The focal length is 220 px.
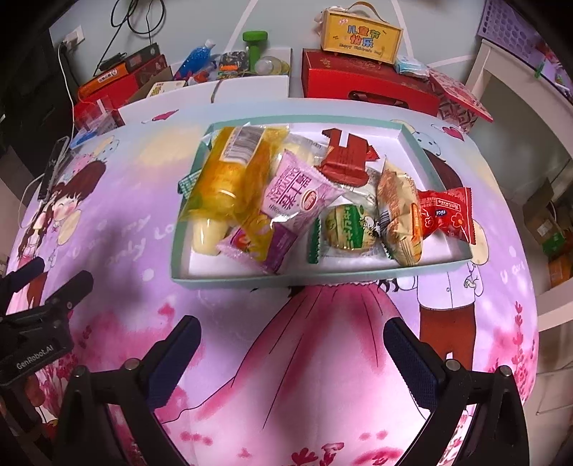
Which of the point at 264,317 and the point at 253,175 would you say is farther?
the point at 264,317

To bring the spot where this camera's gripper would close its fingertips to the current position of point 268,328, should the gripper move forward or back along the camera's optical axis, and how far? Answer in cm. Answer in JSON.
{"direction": "forward", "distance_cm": 4.8}

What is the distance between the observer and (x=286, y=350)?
0.553 feet

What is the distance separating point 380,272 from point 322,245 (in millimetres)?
58

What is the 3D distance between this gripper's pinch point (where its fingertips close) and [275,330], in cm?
5.7

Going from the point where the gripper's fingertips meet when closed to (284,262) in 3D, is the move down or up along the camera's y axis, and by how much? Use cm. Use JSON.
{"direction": "up", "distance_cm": 2.8}

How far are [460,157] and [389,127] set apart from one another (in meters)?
0.149

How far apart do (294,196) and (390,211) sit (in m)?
0.089

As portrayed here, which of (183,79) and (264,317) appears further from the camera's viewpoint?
(183,79)

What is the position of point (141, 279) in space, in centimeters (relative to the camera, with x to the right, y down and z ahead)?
(-15.5, 2.8, 19.2)

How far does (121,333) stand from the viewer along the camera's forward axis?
0.166 m

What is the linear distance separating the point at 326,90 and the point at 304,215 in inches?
14.83

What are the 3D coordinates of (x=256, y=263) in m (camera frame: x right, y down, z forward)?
(-0.028, 0.009, 0.184)

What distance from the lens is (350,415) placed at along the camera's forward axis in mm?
140

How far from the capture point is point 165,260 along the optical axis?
0.660 feet

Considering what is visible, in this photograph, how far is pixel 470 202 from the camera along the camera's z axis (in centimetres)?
17.3

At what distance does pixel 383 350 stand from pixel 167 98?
0.555 metres

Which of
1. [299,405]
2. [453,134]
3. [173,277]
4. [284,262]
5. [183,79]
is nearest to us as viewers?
[299,405]

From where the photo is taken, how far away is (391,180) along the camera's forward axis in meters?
0.188

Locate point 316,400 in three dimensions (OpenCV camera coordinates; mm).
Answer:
(21, 119, 148)

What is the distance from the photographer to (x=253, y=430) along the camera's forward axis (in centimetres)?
13.6

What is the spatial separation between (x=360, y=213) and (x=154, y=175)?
0.902ft

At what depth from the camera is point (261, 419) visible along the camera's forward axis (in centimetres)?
14.1

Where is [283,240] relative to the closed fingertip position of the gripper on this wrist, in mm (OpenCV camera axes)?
(-6, -46, 44)

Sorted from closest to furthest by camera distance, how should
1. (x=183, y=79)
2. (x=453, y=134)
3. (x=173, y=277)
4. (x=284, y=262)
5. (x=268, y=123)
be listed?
(x=173, y=277)
(x=284, y=262)
(x=268, y=123)
(x=453, y=134)
(x=183, y=79)

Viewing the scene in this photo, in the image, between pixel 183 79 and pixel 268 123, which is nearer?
pixel 268 123

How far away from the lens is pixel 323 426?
13.7 cm
